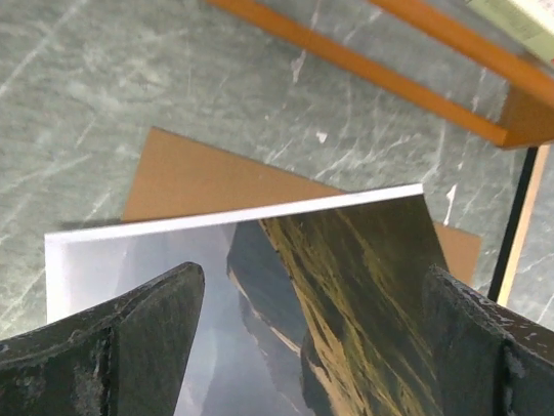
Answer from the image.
Is the spot at pixel (311, 190) more in the foreground than the spot at pixel (538, 93)? Yes or no? -> No.
Is the spot at pixel (160, 130) more in the foreground than the spot at pixel (488, 169)? Yes or no? -> Yes.
Is the spot at pixel (516, 168) more in the foreground than the spot at pixel (29, 205)? Yes or no? -> No.
